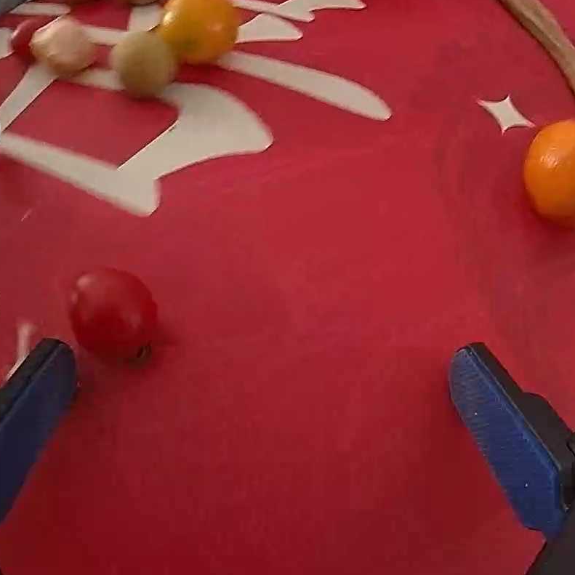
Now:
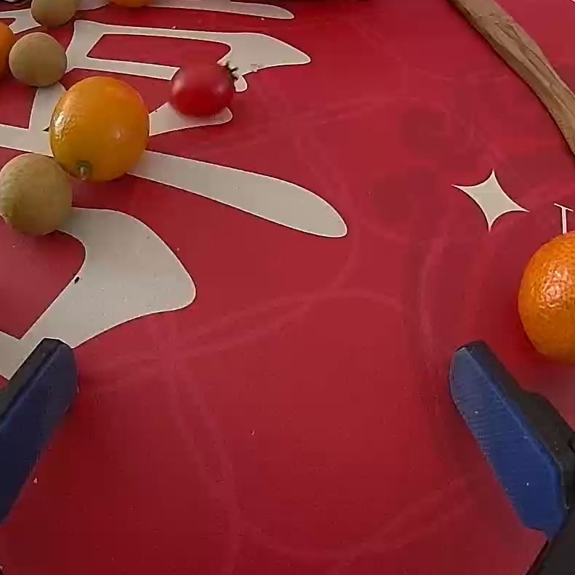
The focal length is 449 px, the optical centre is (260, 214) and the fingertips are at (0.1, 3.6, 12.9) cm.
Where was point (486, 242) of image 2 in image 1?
[499, 140]
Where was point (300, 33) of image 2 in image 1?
out of view
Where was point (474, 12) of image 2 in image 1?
out of view
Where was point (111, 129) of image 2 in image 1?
[212, 23]
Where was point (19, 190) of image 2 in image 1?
[133, 56]
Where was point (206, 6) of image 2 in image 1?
out of view
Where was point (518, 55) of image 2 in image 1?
[535, 21]
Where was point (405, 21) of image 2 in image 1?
out of view
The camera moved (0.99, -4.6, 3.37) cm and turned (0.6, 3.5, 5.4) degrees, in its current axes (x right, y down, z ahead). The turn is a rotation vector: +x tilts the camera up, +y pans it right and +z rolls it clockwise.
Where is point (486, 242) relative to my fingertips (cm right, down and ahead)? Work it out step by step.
In image 1: (499, 140)
Lens distortion: too large to triangulate
Depth by eye ~ 13.3 cm
Right of the camera ~ 7.3 cm
Down from the camera ~ 0.9 cm
From the fingertips = (right, down, depth) - fingertips = (7.3, 0.9, 13.3) - (0.1, 3.6, 12.9) = (7.2, -2.7, 0.4) cm
If I closed now, would that point be between the fingertips? no
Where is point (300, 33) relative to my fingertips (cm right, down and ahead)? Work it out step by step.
In image 1: out of view, so can't triangulate
Depth by eye ~ 20.4 cm
Right of the camera ~ 1.9 cm
Down from the camera ~ -8.7 cm
From the fingertips = (right, down, depth) - fingertips = (1.9, -8.7, 20.4) - (0.1, 3.6, 12.9) = (1.8, -12.3, 7.5) cm
If I closed now, would that point be between the fingertips? no
